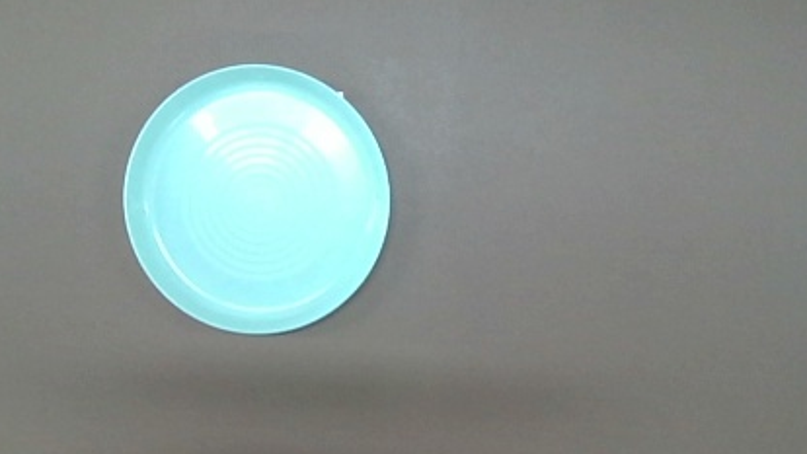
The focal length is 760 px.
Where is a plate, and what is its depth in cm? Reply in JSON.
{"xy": [258, 188], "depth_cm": 53.4}
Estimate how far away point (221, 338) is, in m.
0.550
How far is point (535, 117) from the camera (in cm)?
52.2
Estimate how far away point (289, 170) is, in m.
0.531
